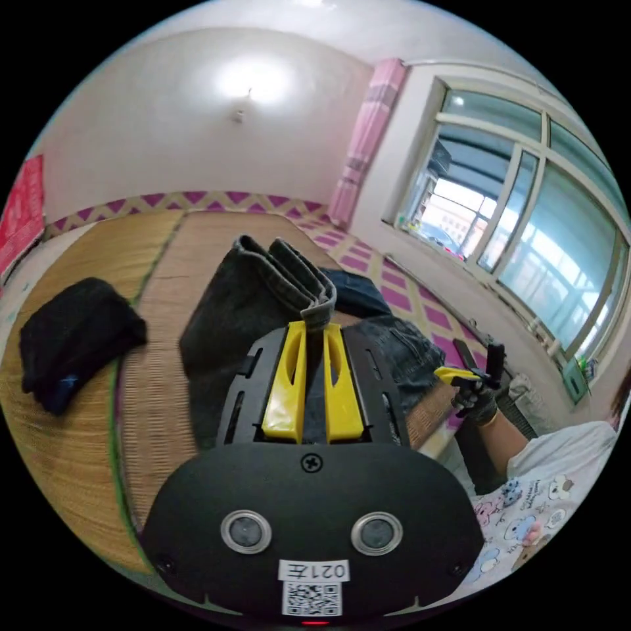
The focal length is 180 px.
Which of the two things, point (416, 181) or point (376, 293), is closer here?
point (376, 293)

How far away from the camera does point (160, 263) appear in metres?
0.550

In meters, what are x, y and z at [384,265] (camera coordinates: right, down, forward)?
(0.483, -0.403, 1.280)

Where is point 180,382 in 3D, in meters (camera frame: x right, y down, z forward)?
(-0.277, 0.122, 0.296)

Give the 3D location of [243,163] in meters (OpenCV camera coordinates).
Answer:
(-0.661, -1.367, 1.188)

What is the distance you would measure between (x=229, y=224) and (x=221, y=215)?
0.259 m

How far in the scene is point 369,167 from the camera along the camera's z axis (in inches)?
53.97

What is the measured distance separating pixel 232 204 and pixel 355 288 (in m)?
1.513

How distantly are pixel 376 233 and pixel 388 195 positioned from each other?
0.363m

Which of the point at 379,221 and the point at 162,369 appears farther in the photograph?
the point at 379,221

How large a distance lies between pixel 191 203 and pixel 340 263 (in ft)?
4.712

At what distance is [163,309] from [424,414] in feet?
2.518

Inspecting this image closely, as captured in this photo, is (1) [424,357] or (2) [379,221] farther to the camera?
(2) [379,221]

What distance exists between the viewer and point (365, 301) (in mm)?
658

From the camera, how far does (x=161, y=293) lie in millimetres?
445

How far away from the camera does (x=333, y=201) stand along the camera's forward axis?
5.390ft

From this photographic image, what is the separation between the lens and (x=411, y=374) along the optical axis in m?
0.488

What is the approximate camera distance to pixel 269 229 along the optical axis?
3.821 feet

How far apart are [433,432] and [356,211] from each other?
1.866 metres

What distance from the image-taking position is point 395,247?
138.3 centimetres

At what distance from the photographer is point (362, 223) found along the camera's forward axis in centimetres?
161.5

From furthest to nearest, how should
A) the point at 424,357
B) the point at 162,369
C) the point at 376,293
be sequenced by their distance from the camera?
the point at 376,293, the point at 424,357, the point at 162,369

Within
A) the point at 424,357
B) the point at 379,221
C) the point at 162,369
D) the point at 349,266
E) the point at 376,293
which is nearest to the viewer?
the point at 162,369
